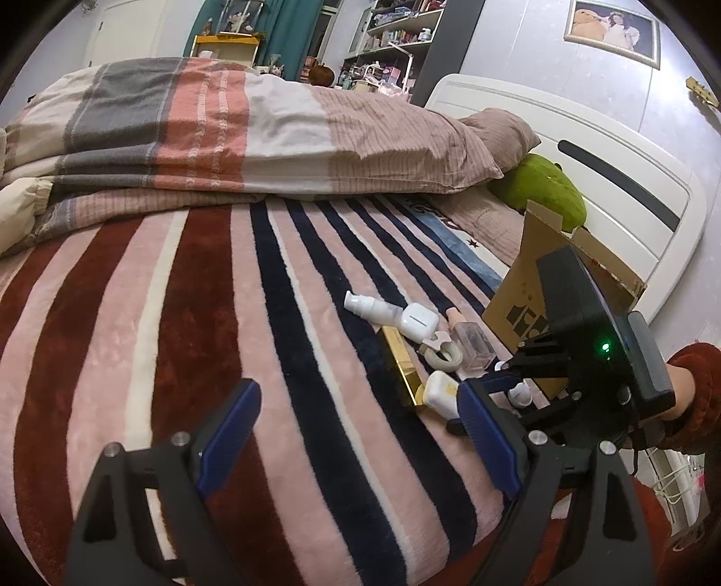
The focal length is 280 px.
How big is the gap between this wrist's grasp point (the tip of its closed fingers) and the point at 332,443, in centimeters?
7.9

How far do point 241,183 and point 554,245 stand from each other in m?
0.455

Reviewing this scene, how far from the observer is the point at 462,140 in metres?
0.558

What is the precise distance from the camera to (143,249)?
265mm

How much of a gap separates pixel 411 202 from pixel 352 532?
0.720 meters

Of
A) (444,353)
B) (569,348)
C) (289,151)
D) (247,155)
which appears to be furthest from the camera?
(289,151)

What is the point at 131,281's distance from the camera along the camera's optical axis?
0.723 feet

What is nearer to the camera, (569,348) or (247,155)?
(569,348)

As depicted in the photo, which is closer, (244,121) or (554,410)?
(554,410)

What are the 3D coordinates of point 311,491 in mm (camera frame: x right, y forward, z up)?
(-30, 144, -117)

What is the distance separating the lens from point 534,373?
190mm

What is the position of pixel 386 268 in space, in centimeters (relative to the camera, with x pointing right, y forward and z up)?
(3.9, 38.8, 5.2)

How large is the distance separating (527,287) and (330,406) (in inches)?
10.20

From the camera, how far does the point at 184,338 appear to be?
0.657 ft

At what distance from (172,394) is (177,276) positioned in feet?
0.480

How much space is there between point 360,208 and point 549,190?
0.568m

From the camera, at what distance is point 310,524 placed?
0.126m

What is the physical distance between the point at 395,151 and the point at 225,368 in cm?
50.9

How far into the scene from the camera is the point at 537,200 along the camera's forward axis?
0.642 meters

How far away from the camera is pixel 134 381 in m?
0.152

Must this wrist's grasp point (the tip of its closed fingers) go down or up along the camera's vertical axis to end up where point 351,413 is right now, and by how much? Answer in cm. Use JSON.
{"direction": "down", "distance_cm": 4.8}

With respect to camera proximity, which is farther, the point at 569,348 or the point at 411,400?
the point at 411,400

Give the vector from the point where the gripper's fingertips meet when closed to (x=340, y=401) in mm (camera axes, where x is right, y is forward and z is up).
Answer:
(-14, 76, -40)

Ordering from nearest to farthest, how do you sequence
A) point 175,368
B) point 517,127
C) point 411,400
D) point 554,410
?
point 554,410, point 175,368, point 411,400, point 517,127

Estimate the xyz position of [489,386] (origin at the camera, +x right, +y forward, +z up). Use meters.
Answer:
(0.111, 0.209, -0.069)

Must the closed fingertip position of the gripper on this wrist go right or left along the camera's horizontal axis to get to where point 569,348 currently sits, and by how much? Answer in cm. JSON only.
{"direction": "right", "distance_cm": 9.5}

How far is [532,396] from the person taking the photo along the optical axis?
0.264 metres
